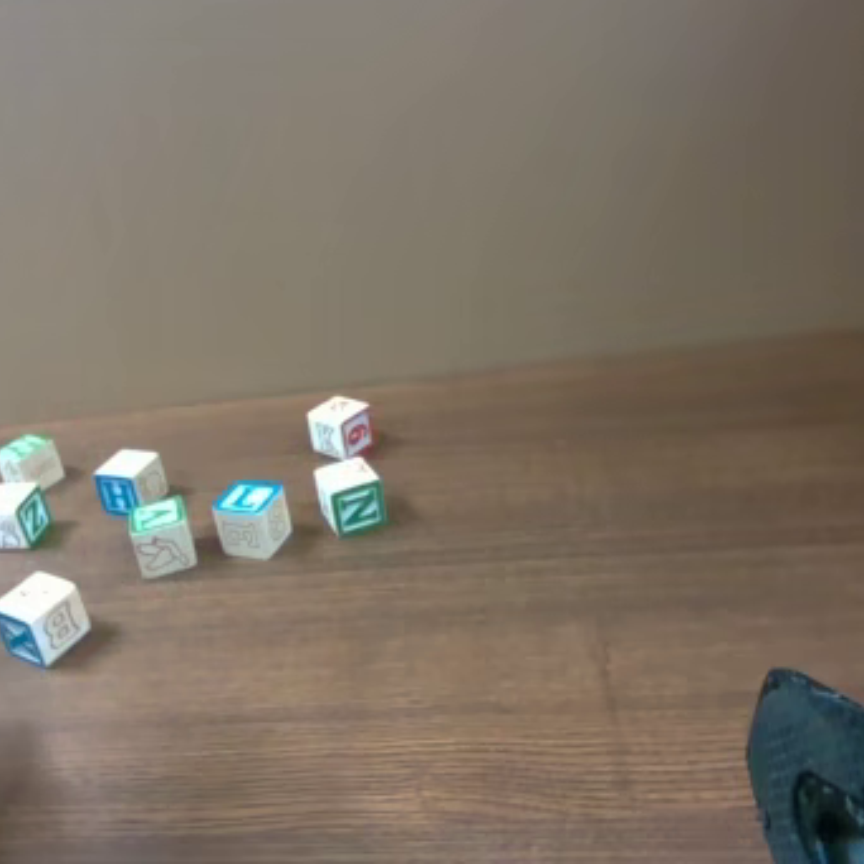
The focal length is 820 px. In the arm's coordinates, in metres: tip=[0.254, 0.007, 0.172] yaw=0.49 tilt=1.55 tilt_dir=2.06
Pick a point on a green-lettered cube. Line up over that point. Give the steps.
Green-lettered cube: at (13, 509)
Where the gripper would land: below the image
Error right in the image ≈ -0.226 m
Error up in the image ≈ 0.337 m
Image right, in the arm's axes = (cos(yaw), sin(yaw)) = (cos(0.49), sin(0.49)) = (0.882, 0.471)
Image up, in the arm's axes = (-sin(yaw), cos(yaw)) = (-0.471, 0.882)
Move = error right × image right + error up × image up = -0.226 × (0.882, 0.471) + 0.337 × (-0.471, 0.882) = (-0.358, 0.191) m
Target = tip + move = (0.254, 0.007) + (-0.358, 0.191) = (-0.104, 0.198) m
Length of the move = √((-0.358)² + 0.191²) = 0.406 m
Lined up before moving (within 0.02 m)? 0.406 ≥ 0.02, so no
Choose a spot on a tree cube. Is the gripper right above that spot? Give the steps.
Tree cube: at (157, 521)
Where the gripper would land: below the image
Error right in the image ≈ -0.130 m
Error up in the image ≈ 0.303 m
Image right, in the arm's axes = (cos(yaw), sin(yaw)) = (cos(0.49), sin(0.49)) = (0.882, 0.471)
Image up, in the arm's axes = (-sin(yaw), cos(yaw)) = (-0.471, 0.882)
Move = error right × image right + error up × image up = -0.130 × (0.882, 0.471) + 0.303 × (-0.471, 0.882) = (-0.257, 0.206) m
Target = tip + move = (0.254, 0.007) + (-0.257, 0.206) = (-0.003, 0.213) m
Length of the move = √((-0.257)² + 0.206²) = 0.329 m
Lined up (within 0.02 m)? 0.329 ≥ 0.02, so no
